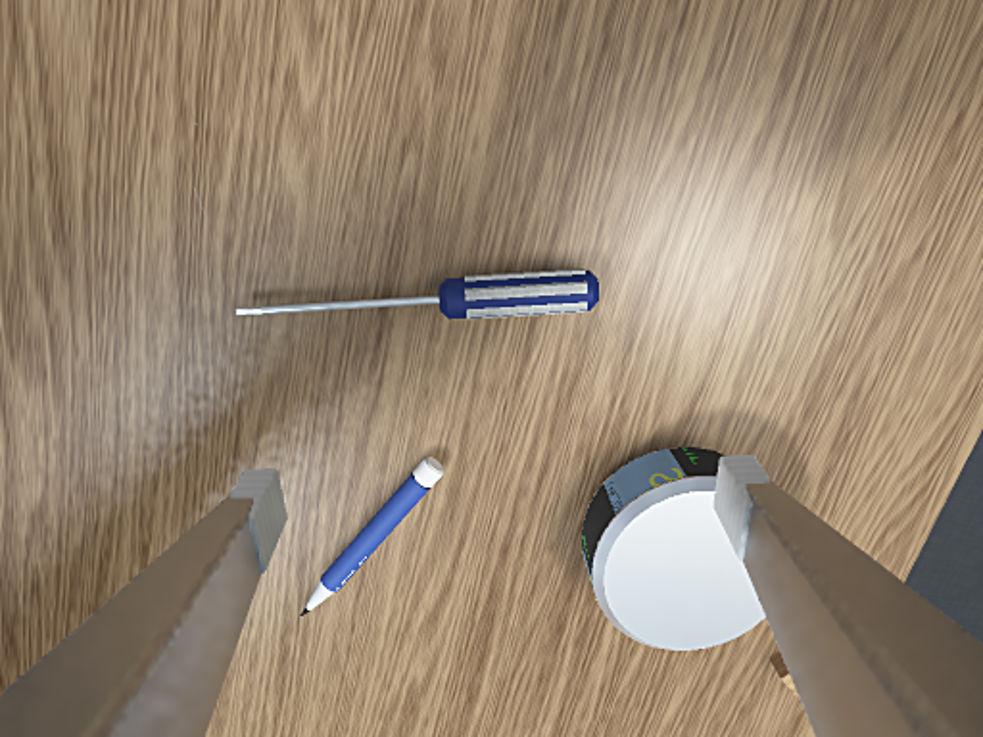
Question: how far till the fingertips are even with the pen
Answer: 9.7 centimetres

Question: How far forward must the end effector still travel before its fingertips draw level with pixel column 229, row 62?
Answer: 12.8 centimetres

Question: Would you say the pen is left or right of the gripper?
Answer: left

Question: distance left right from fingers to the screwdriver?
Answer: left 0.5 centimetres

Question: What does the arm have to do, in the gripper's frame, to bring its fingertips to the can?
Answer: right 6.9 centimetres, down 8.8 centimetres, forward 7.6 centimetres

